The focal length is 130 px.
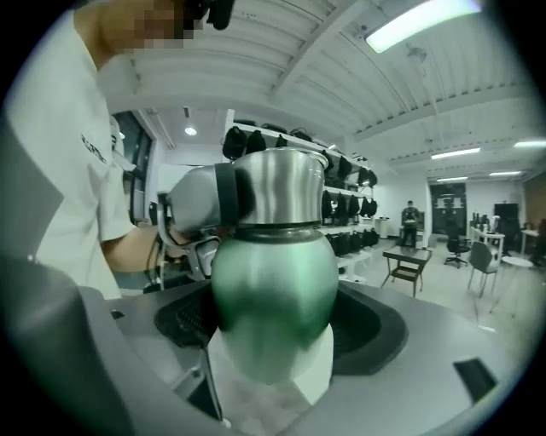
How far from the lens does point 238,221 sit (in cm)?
6.8

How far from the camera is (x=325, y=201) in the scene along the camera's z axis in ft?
3.84

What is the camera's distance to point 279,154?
5.9 centimetres

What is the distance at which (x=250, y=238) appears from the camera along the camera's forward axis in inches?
2.40

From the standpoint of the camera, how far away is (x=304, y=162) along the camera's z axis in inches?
2.42

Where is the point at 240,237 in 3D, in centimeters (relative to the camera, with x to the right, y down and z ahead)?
(-1.7, 1.0, 6.4)

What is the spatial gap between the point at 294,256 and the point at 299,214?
0.068 feet

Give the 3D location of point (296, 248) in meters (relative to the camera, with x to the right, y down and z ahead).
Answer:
(0.010, 0.013, 0.056)

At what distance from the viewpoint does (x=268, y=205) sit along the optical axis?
0.199ft

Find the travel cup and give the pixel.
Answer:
(272, 280)

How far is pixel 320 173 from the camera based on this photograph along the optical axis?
0.225 feet

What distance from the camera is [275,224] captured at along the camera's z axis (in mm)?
61
